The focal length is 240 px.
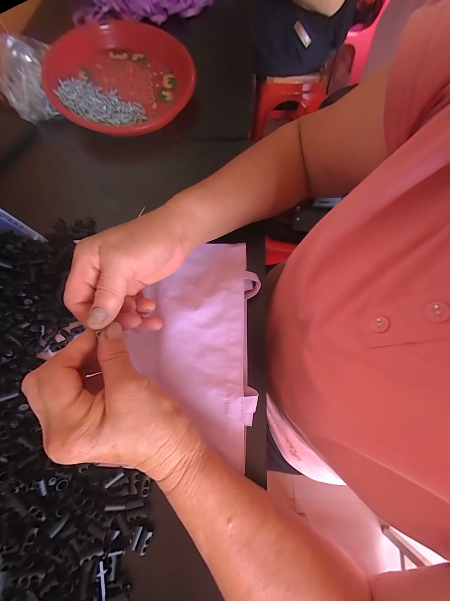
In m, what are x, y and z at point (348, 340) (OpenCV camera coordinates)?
(0.106, 0.035, 0.202)

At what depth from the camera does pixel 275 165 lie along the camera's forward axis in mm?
270

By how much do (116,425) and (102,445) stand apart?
0.013 m

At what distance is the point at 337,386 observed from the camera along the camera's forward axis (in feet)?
0.657

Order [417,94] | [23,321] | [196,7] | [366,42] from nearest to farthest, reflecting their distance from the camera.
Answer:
[417,94]
[23,321]
[196,7]
[366,42]

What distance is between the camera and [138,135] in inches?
14.83

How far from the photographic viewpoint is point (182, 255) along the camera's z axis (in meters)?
0.244

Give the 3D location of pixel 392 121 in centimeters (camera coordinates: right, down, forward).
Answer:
(12.5, -13.3, 17.6)

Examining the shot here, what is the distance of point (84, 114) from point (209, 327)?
39.8 cm

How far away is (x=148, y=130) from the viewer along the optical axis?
37.6 centimetres

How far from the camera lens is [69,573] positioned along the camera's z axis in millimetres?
198

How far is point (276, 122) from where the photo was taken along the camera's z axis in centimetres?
131.4

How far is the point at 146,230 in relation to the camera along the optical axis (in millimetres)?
208

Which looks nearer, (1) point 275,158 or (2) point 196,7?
(1) point 275,158

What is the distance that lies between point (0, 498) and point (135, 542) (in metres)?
0.129

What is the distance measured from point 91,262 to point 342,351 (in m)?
0.228

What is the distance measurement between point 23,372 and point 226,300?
0.234m

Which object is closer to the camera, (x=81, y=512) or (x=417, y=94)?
(x=417, y=94)

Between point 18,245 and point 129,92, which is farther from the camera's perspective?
point 129,92

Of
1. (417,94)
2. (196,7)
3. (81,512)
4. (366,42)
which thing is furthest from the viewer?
(366,42)

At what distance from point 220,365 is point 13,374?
22.0 centimetres

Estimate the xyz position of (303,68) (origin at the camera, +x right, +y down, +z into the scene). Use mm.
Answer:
(297, -870, 891)

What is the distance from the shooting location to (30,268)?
0.913ft
